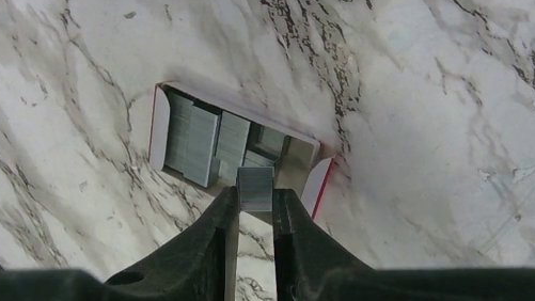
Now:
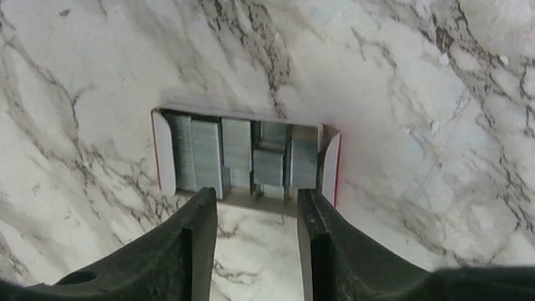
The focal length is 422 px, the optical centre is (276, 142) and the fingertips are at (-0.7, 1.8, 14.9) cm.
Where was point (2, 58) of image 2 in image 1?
[64, 54]
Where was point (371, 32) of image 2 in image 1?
[457, 65]
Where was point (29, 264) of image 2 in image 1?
[69, 256]
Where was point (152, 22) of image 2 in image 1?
[217, 33]
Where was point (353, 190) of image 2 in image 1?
[415, 230]
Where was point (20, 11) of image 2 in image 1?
[86, 9]
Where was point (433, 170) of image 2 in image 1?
[509, 221]
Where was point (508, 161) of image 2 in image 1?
out of view
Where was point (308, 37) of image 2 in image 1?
[384, 64]
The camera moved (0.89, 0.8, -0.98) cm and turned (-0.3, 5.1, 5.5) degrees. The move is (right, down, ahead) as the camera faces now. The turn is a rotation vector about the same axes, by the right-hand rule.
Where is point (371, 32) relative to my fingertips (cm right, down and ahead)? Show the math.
Same point in image 1: (457, 65)
Lens distortion: small
With the camera's turn undone = (457, 65) rotated by (0.3, -5.1, -5.5) degrees = (406, 51)
Disparity in x = 406 − 371 = 35 px
Pixels from centre = 406 − 276 = 130 px
Depth = (focal length × move right − pixels from centre × move ahead) / disparity = (422 × 0.89 − 130 × (-0.98)) / 35 = (375.58 − (-127.4)) / 35 = 502.98 / 35 = 14.4 cm
Right of the camera = (x − centre x) × depth / focal length = (371 − 276) × 14.4 / 422 = 3.2 cm
Down from the camera = (y − centre y) × depth / focal length = (32 − 142) × 14.4 / 422 = -3.8 cm
Offset = (right, down, depth) − fingertips = (3.2, -3.8, 14.4) − (-0.7, 1.8, 14.9) = (3.9, -5.6, -0.5) cm
Would the fingertips close on that exact spot? no
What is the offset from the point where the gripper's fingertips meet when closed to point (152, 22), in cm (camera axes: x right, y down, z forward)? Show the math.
Same point in image 1: (217, 33)
Lens distortion: small, but the parallax is too slight for a reliable depth
Estimated depth ≈ 16.4 cm
Right of the camera = (x − centre x) × depth / focal length = (152 − 276) × 16.4 / 422 = -4.8 cm
Down from the camera = (y − centre y) × depth / focal length = (22 − 142) × 16.4 / 422 = -4.7 cm
Offset = (right, down, depth) − fingertips = (-4.8, -4.7, 16.4) − (-0.7, 1.8, 14.9) = (-4.1, -6.5, 1.5) cm
Would the fingertips close on that exact spot? no
